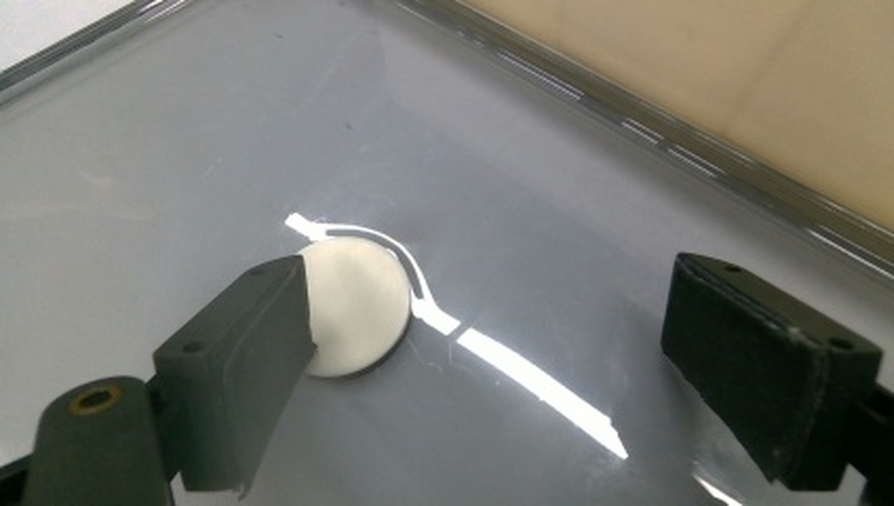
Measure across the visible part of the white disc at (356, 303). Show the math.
Actual size ~ 3.4 cm
Edge pixels: (352, 237), (362, 370)
Size in pixels = sqrt((362 - 352)**2 + (370 - 237)**2) = 133 px
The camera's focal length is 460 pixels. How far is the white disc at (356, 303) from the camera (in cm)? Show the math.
Distance from the camera = focal length * actual size / size in pixels = 460 * 3.4 / 133 = 11.8 cm
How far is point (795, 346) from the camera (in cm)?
6.1
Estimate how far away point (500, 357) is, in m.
0.106
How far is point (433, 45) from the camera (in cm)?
15.8
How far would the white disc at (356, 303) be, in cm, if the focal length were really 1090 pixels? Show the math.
Distance from the camera = focal length * actual size / size in pixels = 1090 * 3.4 / 133 = 27.9 cm
